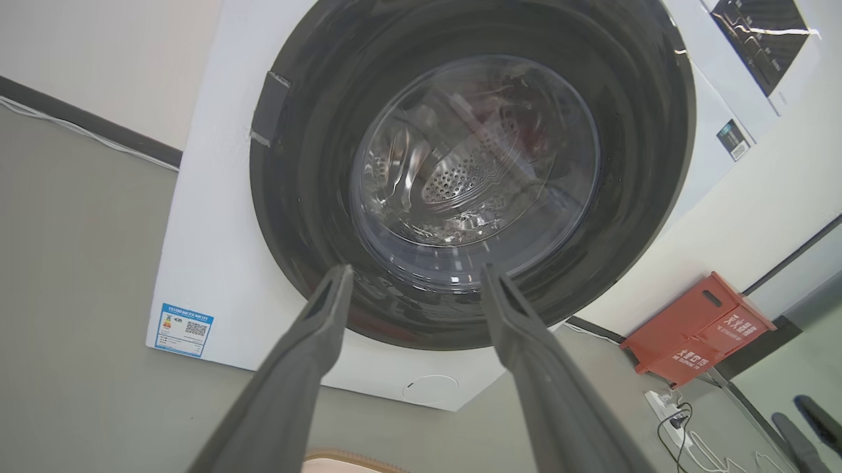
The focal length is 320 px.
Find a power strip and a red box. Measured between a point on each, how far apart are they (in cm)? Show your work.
Power strip: pixel (665, 409), depth ≈ 97.0 cm
Red box: pixel (712, 320), depth ≈ 104.3 cm
Difference across the image ≈ 34.1 cm
Depth difference = 104.3 - 97.0 = 7.3 cm
Straight-line distance = √(difference across the image² + depth difference²) = √(34.1² + 7.3²) = 34.9 cm
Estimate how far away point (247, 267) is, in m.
0.386
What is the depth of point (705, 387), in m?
1.291
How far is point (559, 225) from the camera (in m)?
0.431
